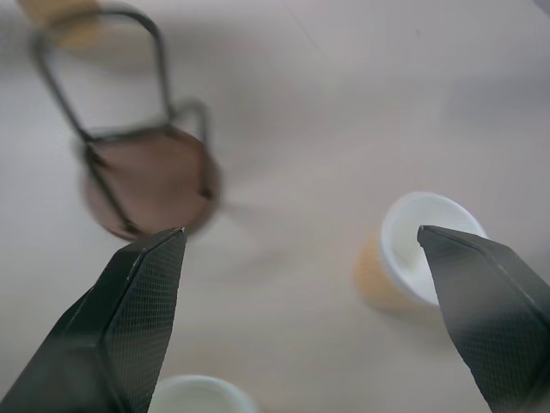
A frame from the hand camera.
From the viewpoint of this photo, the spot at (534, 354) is 2.4 in away.
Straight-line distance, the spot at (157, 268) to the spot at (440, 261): 2.9 in.
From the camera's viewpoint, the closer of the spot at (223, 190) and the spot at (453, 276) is the spot at (453, 276).
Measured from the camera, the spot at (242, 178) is 11.7 in away.
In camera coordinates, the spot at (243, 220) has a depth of 11.2 in.
